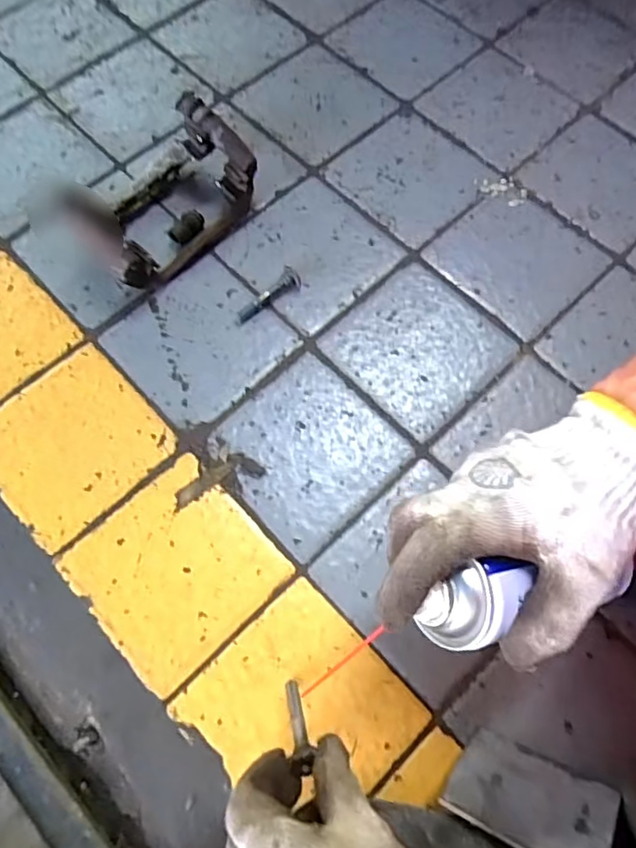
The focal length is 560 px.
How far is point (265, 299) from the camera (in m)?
0.55
